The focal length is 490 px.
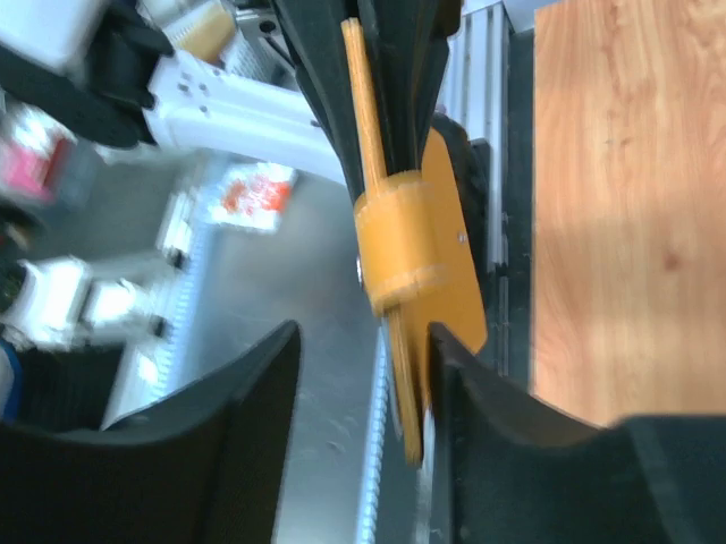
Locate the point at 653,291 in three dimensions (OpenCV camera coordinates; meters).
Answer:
(0.243, 0.017, 0.394)

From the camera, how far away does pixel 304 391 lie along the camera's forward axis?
55.0 centimetres

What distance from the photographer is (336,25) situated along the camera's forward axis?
4.94 inches

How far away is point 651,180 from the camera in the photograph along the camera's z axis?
0.429 metres

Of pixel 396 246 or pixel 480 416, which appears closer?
pixel 480 416

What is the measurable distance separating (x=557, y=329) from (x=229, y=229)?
50.1 centimetres

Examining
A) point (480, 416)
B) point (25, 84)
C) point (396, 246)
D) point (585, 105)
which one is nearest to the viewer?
point (480, 416)

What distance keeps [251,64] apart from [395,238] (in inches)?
29.32

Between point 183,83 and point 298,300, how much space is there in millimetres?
299

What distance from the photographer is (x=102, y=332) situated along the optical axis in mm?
790

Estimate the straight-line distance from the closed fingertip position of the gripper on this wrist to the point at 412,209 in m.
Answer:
0.043

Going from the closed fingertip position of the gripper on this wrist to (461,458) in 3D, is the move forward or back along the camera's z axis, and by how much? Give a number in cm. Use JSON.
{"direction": "back", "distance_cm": 5.5}

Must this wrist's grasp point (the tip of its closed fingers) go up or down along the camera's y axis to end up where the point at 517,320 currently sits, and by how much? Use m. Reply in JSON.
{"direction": "down", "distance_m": 0.027}

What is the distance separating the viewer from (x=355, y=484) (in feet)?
1.558

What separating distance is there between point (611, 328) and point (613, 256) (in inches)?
2.59

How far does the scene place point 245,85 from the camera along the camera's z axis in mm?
390

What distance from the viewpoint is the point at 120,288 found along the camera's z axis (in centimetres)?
84.4

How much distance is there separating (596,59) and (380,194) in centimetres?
49.8

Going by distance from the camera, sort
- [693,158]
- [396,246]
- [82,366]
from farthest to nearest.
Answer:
[82,366] → [693,158] → [396,246]

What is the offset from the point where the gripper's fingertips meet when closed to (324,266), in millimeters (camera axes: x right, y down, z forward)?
(-47, -25, 456)

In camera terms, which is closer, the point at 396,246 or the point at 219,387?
the point at 219,387

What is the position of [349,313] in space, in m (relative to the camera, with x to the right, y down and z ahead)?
(-0.014, 0.047, 0.557)

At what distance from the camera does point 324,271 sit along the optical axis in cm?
60.2

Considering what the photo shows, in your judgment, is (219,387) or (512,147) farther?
(512,147)

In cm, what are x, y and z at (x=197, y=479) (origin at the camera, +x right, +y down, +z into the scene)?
(-2.3, 3.0, 7.0)

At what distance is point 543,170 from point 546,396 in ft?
0.749

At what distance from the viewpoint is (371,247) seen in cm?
13.1
